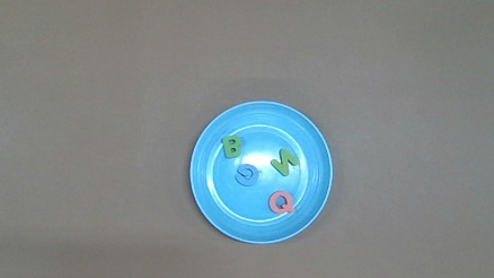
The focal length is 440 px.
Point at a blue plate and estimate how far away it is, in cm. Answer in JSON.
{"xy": [261, 170], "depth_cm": 62.3}
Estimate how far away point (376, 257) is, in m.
0.630
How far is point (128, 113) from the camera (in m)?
0.628
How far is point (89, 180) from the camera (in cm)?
63.2
